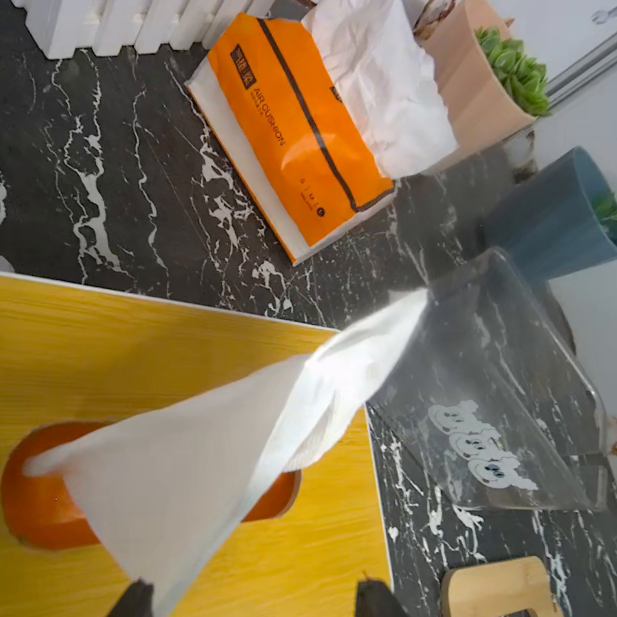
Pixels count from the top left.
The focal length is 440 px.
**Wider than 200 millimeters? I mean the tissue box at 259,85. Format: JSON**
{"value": false}

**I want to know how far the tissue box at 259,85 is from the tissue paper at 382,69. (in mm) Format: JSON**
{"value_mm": 86}

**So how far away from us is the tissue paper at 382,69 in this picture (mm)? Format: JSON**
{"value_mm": 305}

